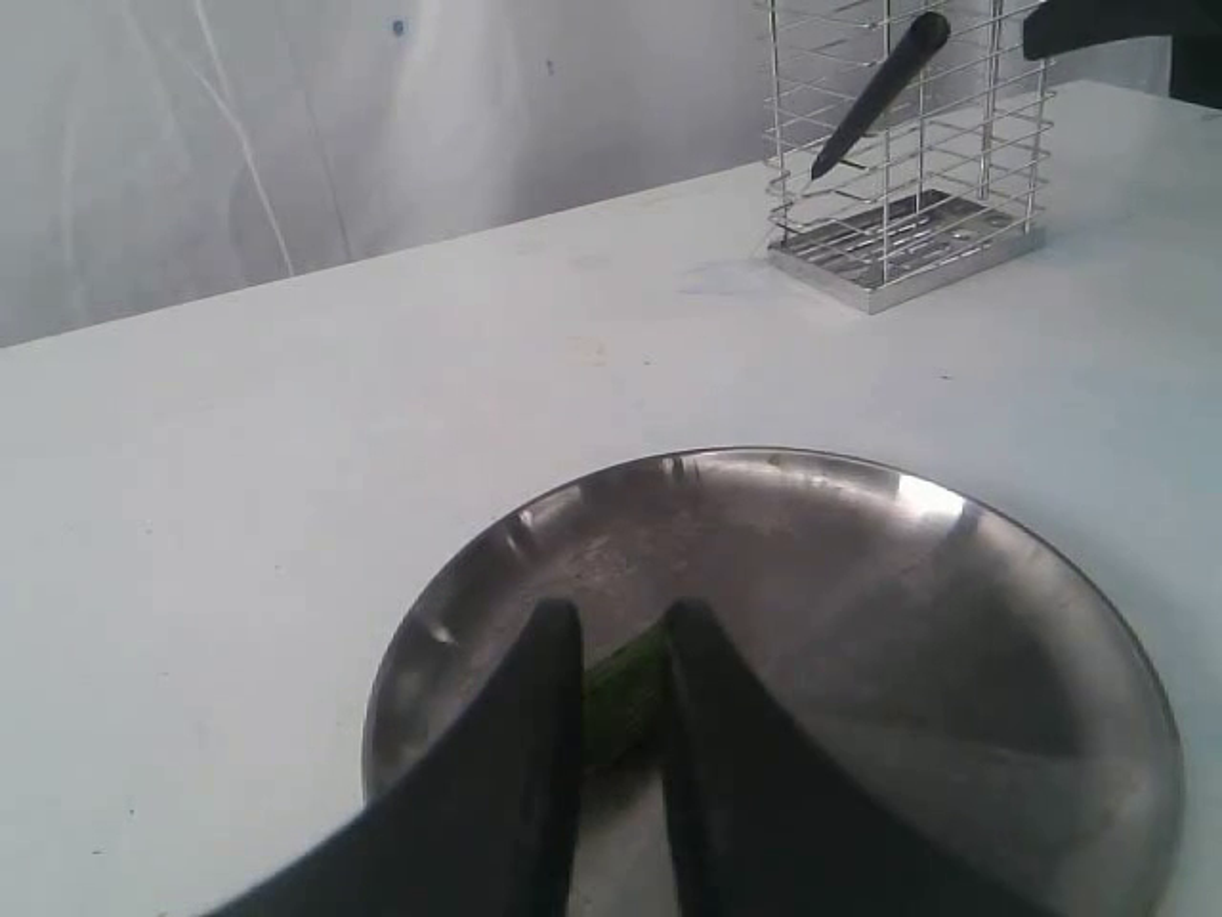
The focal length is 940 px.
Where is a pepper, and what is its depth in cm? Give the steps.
Pixel: (627, 694)
Edges: (625, 644), (625, 763)
Span in the image = 763 - 644 = 119 px
Actual span ≈ 3.9 cm
Depth = focal length × actual span / span in the image = 940 × 3.9 / 119 = 30.8 cm
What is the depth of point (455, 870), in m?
0.063
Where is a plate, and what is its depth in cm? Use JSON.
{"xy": [955, 631], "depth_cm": 33.3}
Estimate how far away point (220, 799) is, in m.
0.302
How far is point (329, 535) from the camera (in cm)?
42.0
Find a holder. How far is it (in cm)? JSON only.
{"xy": [907, 211], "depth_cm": 67.3}
